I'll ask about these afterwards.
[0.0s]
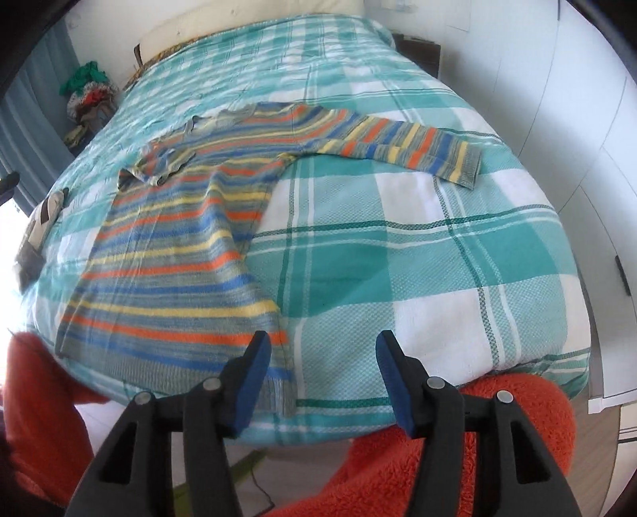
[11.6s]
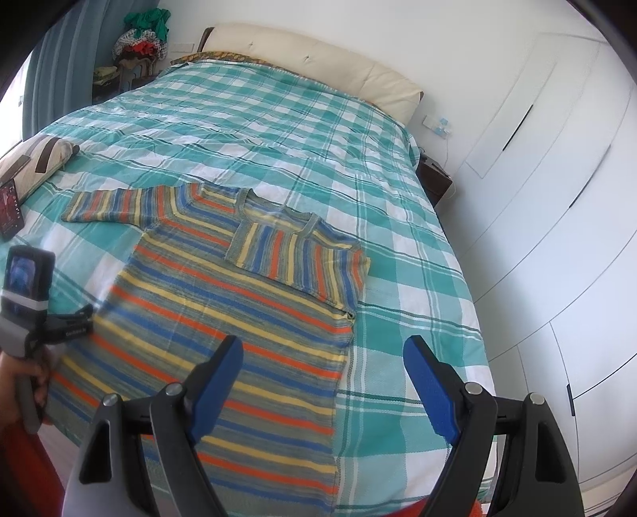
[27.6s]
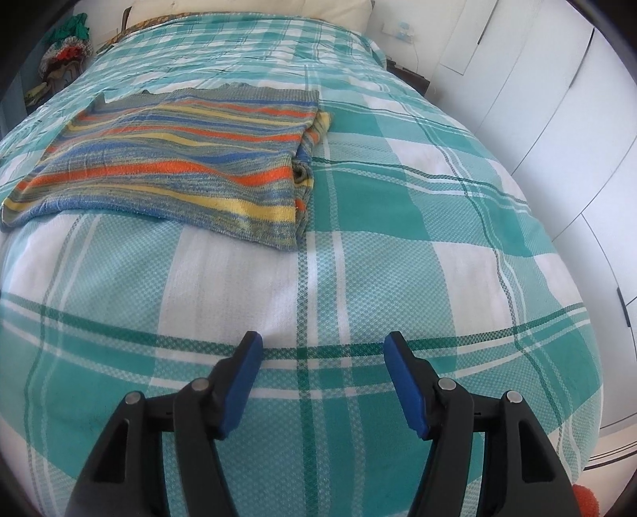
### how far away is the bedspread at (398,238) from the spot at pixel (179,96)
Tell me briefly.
About 12.5 in.

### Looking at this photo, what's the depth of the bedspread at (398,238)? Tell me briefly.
Depth: 6.2 in.

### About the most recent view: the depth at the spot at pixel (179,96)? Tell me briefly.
The spot at pixel (179,96) sits about 8.5 in away.

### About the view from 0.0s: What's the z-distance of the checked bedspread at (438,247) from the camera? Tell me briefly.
The depth is 8.4 in.

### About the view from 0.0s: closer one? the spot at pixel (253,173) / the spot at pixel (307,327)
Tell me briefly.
Looks like the spot at pixel (307,327).

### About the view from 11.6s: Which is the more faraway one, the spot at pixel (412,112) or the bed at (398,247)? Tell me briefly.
I'd go with the spot at pixel (412,112).

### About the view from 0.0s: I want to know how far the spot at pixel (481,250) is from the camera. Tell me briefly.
7.7 in from the camera.

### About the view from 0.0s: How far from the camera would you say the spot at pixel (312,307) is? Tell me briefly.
Somewhere near 7.9 in.

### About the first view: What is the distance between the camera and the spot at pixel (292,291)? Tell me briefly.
I'd estimate 8.3 in.

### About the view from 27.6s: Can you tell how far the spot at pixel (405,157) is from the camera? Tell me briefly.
Roughly 8.8 in from the viewpoint.

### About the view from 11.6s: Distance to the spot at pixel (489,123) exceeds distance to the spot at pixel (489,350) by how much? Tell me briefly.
By about 14.2 in.

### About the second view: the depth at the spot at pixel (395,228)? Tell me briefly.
Roughly 24.5 in.

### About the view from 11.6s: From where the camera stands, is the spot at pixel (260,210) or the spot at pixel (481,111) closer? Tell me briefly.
The spot at pixel (260,210), by the look of it.

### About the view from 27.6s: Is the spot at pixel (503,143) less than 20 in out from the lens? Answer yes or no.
No.

